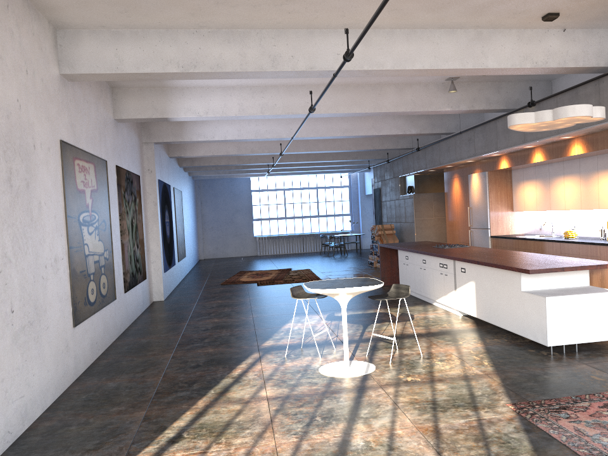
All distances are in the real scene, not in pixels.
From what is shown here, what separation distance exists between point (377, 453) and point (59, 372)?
3593 millimetres

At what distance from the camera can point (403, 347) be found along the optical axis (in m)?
6.91

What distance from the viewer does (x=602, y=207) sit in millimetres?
9064

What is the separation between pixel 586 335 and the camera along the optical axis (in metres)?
6.14

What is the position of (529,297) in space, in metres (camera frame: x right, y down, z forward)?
(2.63, 0.81, 6.42)

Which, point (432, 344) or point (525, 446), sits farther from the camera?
point (432, 344)

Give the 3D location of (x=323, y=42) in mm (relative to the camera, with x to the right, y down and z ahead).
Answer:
(236, -2267, 6895)

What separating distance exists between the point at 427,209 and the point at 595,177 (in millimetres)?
6564

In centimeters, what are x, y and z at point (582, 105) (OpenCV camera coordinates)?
(313, -138, 621)

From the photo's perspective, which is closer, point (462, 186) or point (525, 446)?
point (525, 446)

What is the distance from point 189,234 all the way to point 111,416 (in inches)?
617

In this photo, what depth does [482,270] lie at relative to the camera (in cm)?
764

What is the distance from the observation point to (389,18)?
6.60 meters

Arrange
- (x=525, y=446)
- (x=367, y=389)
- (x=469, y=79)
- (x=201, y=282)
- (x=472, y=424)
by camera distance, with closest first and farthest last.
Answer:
(x=525, y=446), (x=472, y=424), (x=367, y=389), (x=469, y=79), (x=201, y=282)

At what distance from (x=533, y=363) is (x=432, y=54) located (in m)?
3.92

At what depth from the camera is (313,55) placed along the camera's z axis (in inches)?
271

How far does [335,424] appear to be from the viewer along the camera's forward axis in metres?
4.51

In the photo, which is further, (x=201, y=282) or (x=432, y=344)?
(x=201, y=282)

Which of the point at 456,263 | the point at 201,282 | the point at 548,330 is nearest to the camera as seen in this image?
the point at 548,330

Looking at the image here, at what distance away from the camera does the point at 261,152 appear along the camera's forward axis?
1548 centimetres

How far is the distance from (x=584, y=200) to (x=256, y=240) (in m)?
17.4

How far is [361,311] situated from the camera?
9.63 metres

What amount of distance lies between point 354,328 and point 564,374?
3.37 metres
